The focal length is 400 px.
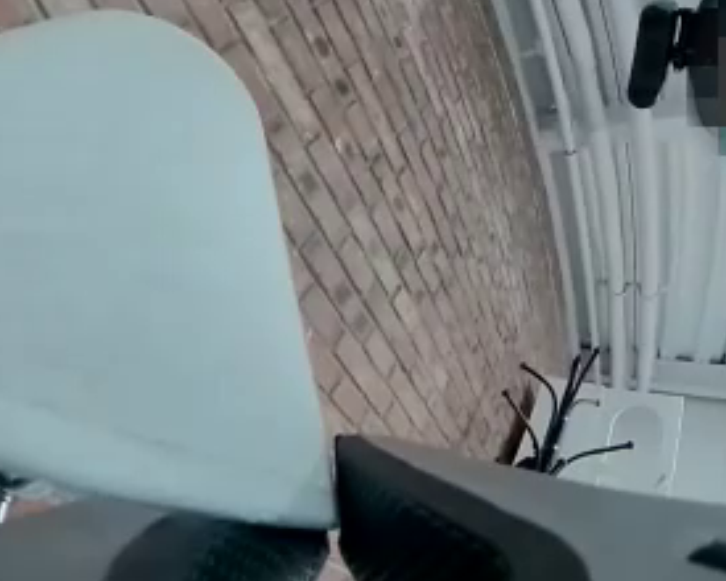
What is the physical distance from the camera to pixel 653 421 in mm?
1275

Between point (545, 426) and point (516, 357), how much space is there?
11.22 inches

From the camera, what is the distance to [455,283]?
3.408ft

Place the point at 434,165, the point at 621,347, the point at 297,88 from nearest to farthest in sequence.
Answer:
the point at 297,88 → the point at 434,165 → the point at 621,347

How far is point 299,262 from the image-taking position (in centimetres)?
62.3

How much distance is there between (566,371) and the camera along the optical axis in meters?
2.278

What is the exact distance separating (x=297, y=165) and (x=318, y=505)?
0.571 meters

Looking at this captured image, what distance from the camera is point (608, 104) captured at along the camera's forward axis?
1.524 metres

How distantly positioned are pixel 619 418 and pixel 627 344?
36.96 inches

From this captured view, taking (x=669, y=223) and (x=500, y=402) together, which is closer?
(x=500, y=402)

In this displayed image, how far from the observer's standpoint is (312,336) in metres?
0.661

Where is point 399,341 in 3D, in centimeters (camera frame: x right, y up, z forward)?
(8.0, -11.1, 86.1)

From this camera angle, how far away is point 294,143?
58.8 centimetres

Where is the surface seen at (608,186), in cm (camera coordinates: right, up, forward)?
(100.2, 39.9, 146.9)

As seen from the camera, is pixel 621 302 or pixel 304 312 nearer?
pixel 304 312

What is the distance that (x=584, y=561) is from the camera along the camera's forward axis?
0.177ft

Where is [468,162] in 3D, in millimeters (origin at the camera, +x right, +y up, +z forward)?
(296, 348, 1055)

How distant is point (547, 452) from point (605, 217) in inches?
41.96

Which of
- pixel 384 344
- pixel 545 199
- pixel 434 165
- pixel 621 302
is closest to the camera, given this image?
pixel 384 344

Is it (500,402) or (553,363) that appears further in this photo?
(553,363)

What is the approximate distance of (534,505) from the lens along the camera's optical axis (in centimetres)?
7.3

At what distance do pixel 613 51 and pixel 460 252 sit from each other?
47.76 inches

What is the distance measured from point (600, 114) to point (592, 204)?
459mm
